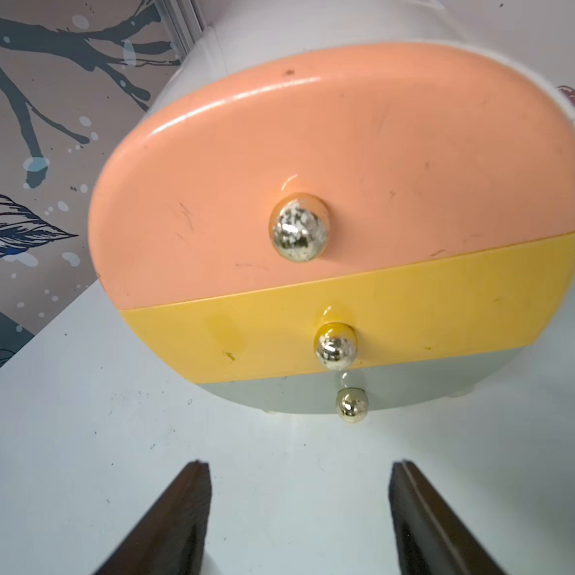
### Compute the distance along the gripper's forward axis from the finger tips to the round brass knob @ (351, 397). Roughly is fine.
97 mm

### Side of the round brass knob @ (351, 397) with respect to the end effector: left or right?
Right

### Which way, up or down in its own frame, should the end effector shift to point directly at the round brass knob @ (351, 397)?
Down

